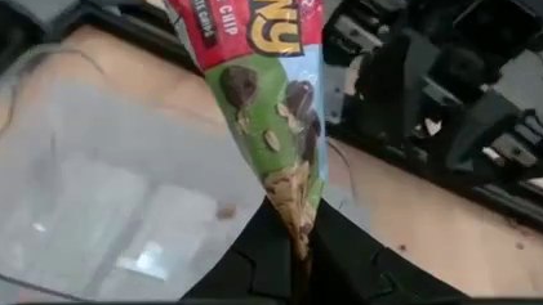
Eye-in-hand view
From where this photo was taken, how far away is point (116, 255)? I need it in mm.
313 millimetres.
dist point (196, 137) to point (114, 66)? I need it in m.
0.125 metres.
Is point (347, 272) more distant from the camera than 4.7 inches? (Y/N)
N.
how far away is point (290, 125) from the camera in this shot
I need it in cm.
8.4 centimetres.
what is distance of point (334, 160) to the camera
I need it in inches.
19.2 inches.
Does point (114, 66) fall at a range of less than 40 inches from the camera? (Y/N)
Y.
